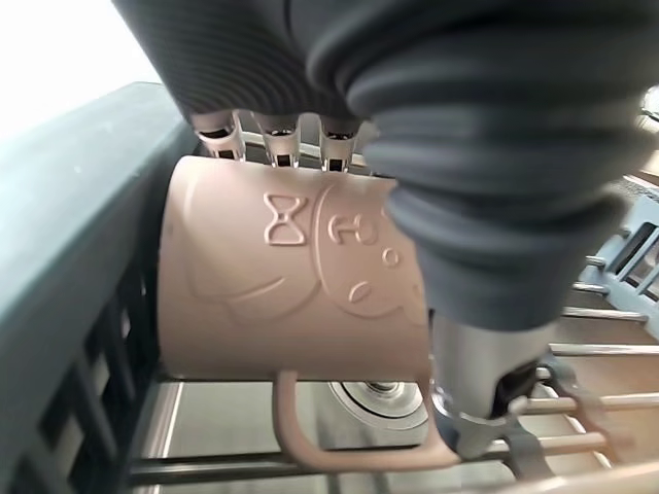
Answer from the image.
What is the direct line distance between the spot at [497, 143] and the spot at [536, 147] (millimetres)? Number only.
5

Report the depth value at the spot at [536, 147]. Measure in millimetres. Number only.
46

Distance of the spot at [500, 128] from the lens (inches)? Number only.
1.8

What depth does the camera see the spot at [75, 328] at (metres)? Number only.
0.066

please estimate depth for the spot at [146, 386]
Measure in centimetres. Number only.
9.9

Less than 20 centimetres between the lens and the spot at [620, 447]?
Yes

